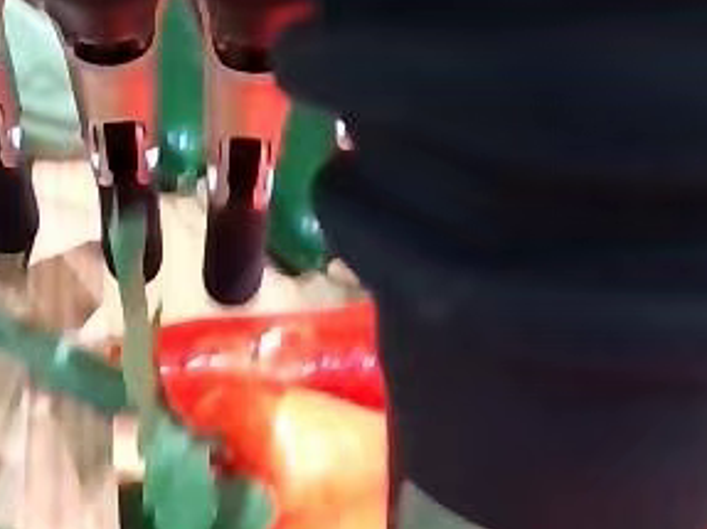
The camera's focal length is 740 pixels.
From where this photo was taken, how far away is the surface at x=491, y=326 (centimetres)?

5.8 cm.

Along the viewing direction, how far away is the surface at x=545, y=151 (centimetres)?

5.4 cm.

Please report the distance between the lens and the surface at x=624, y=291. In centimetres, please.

5.6 cm.

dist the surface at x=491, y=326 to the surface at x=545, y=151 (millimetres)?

12 mm.

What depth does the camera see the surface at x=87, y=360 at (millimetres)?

149 mm.

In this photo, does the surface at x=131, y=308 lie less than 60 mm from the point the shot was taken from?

Nope.

